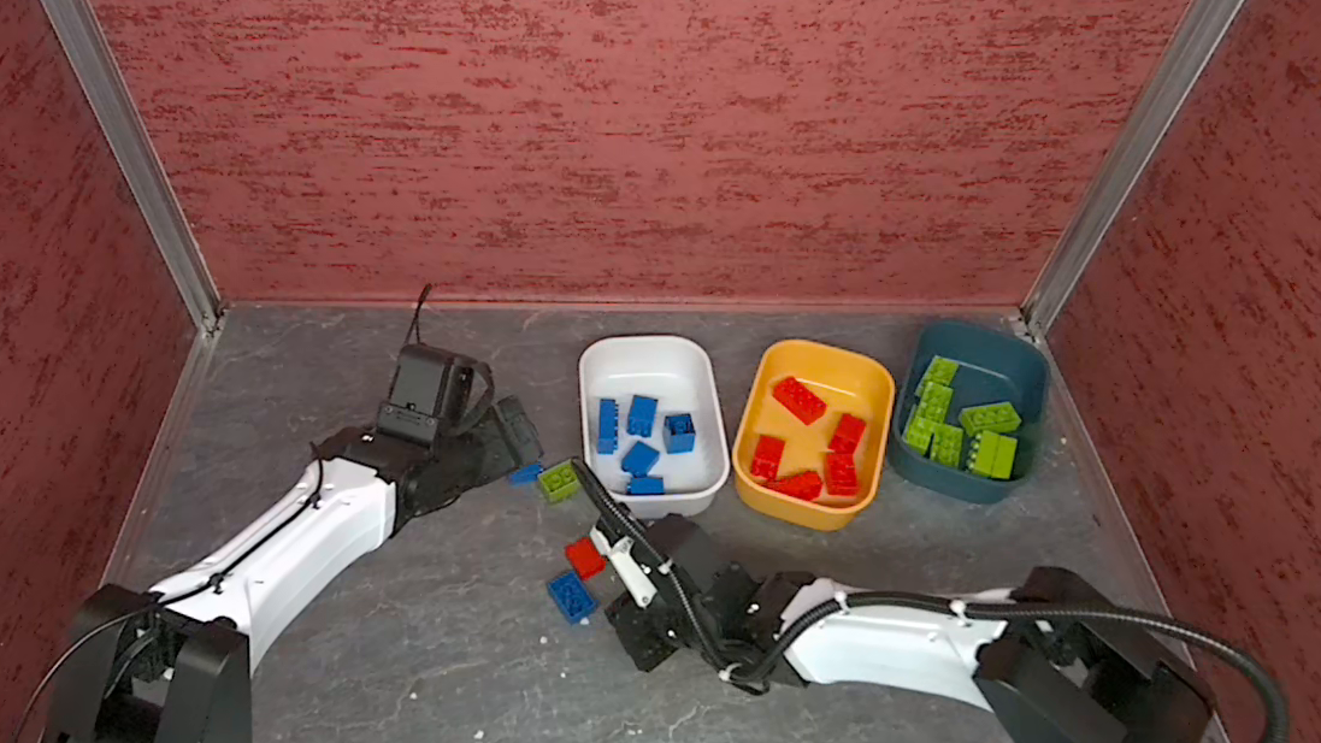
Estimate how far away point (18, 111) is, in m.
0.863
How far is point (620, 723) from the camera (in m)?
0.871
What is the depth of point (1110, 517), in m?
1.089
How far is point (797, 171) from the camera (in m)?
1.087
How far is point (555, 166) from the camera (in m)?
1.084
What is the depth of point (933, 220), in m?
1.160
